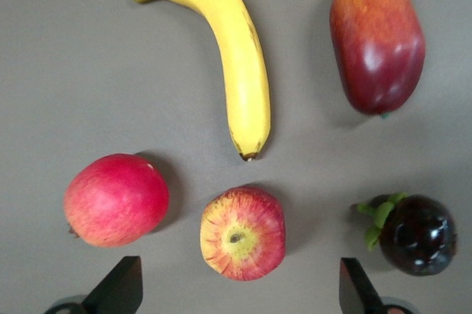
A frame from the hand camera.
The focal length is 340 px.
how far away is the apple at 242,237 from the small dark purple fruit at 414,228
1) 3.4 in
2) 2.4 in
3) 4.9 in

3

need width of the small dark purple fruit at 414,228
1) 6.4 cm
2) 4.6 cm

1

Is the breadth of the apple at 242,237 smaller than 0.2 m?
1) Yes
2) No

1

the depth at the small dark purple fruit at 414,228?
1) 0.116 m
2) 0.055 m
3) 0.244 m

3

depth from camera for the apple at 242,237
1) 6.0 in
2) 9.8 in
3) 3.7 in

2

